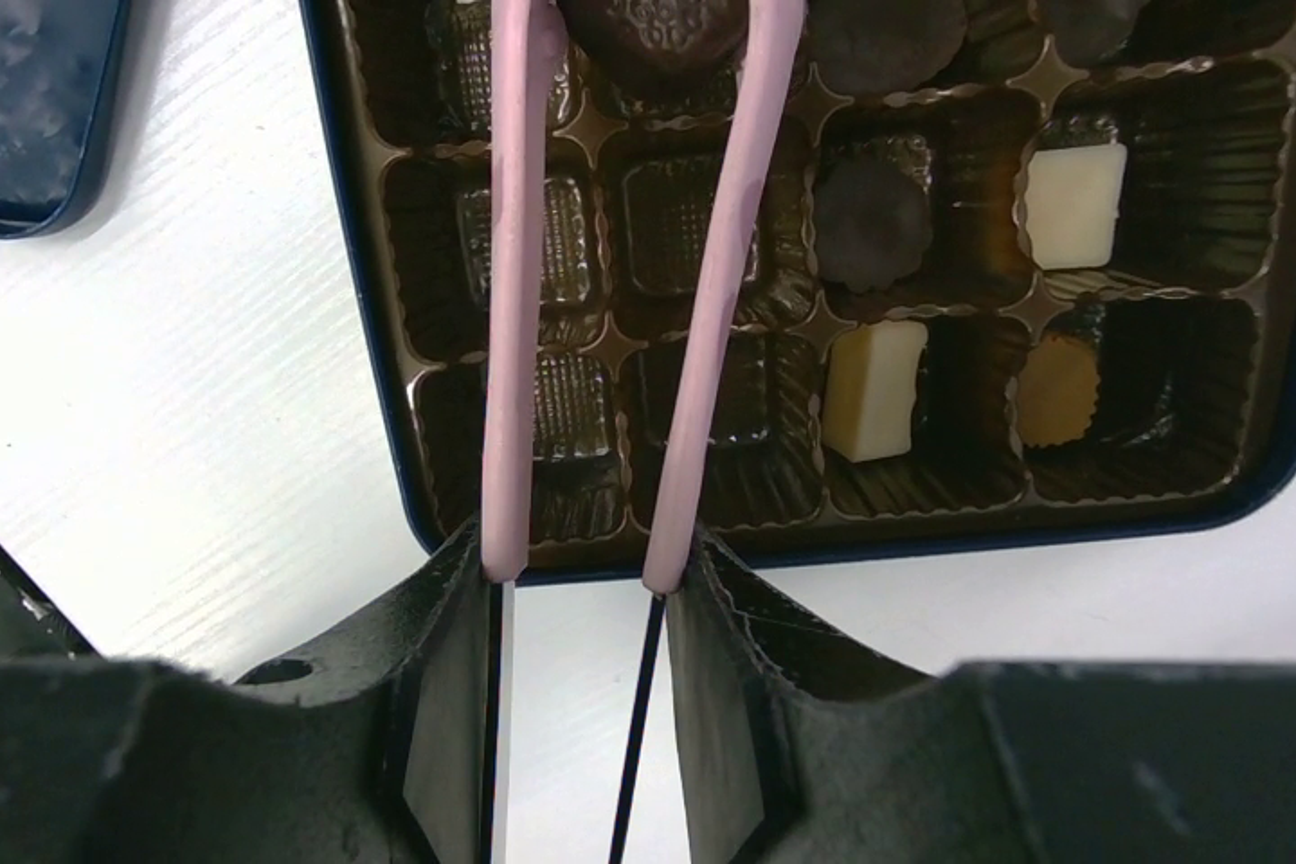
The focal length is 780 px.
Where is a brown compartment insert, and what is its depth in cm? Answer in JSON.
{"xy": [1199, 121], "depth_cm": 15.6}
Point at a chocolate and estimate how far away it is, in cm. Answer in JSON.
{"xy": [886, 44], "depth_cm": 16.4}
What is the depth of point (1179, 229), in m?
0.165
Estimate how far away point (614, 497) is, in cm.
18.4
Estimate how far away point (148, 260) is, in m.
0.212
